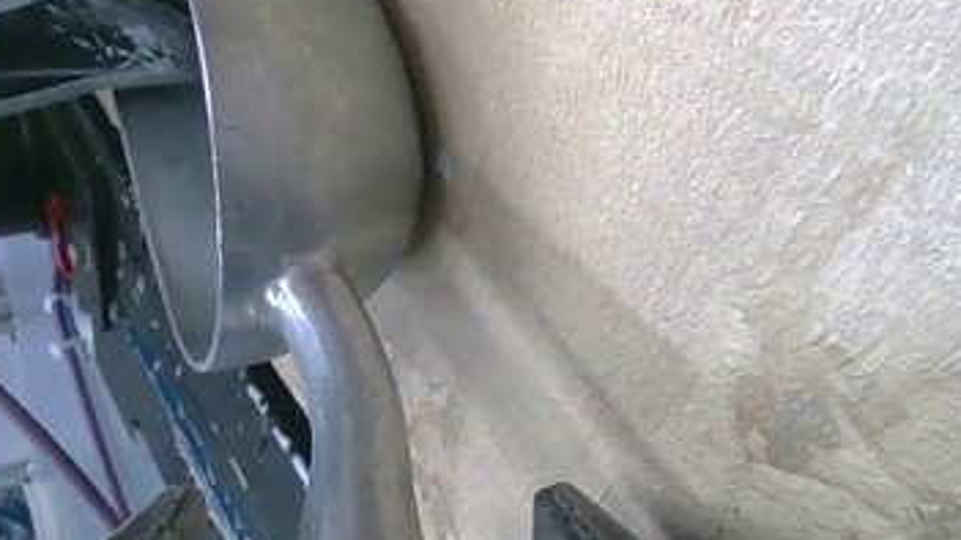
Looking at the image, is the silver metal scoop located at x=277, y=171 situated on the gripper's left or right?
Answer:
left
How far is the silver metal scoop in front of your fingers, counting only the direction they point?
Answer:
0.05 m
